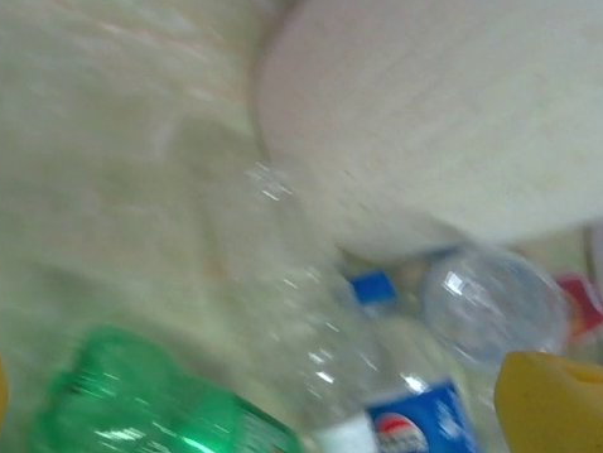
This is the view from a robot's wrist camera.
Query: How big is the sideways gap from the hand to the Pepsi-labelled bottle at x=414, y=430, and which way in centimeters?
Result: Right 8.8cm
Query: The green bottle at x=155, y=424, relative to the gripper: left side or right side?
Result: Left
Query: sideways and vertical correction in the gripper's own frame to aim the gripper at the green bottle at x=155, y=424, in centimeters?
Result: Left 3.6cm, down 10.0cm
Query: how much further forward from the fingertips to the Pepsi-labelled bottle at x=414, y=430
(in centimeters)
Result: 10.0cm
